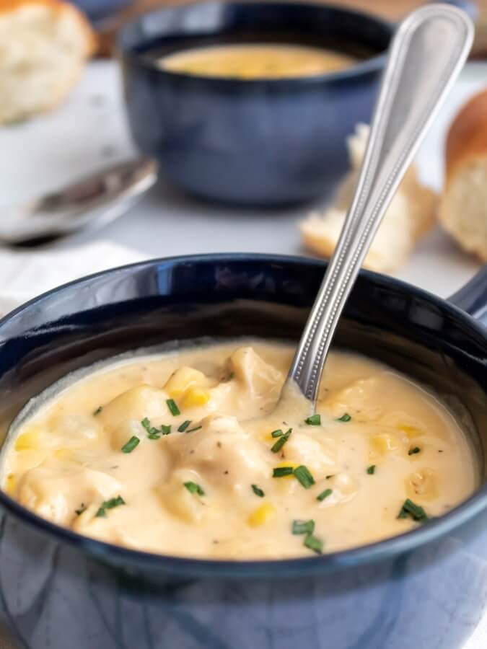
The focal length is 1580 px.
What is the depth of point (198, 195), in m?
0.577
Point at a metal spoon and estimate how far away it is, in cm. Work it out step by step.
Position in the image: (385, 163)
Endpoints: (299, 385), (446, 7)
Size in the image = sqrt((446 - 299)^2 + (385 - 7)^2) = 406 px
Real size: about 11.0 cm
Depth = focal length * real size / size in the image = 1580 * 11.0 / 406 = 42.8 cm
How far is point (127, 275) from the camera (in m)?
0.396
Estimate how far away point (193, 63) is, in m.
0.611
